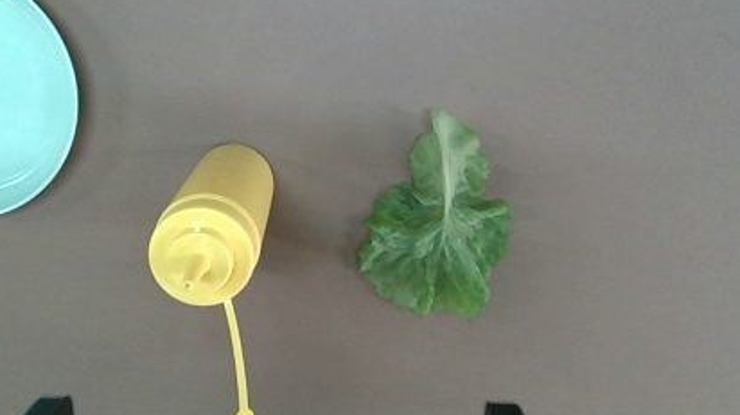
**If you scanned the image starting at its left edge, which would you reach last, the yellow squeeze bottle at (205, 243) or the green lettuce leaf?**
the green lettuce leaf

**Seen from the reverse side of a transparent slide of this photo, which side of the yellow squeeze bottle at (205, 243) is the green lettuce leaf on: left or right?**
left

